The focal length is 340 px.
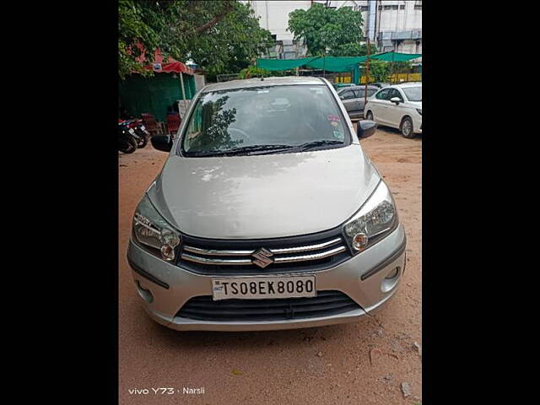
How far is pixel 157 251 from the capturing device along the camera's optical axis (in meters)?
1.78

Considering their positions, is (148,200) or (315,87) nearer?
(148,200)

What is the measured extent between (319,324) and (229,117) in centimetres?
175

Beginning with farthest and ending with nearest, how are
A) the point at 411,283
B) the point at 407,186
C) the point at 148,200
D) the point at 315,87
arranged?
1. the point at 407,186
2. the point at 315,87
3. the point at 411,283
4. the point at 148,200

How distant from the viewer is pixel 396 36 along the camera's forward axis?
10781 millimetres

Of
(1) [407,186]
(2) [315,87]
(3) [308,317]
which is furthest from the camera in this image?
(1) [407,186]

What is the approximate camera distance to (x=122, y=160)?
7.55 metres

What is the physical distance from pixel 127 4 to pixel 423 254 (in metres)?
3.37

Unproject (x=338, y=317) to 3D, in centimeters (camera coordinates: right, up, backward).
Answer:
(35, -58, -173)

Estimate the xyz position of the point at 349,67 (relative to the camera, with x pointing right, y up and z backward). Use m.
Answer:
(2.45, 4.14, -10.54)

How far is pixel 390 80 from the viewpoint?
42.4 ft

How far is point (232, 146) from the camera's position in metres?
2.50

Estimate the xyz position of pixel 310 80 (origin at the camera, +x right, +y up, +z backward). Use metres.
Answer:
(0.37, 1.10, -3.09)

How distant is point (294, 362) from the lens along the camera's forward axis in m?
1.86

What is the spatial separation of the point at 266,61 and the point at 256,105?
34.9 ft

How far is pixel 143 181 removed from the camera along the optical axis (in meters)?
5.70

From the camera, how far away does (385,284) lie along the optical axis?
183 cm

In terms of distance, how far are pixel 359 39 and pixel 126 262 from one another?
5.44 meters

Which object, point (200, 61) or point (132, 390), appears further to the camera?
point (200, 61)

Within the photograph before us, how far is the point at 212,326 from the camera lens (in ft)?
5.64

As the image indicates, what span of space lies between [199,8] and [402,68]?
8.03m

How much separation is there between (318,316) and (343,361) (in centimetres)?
36
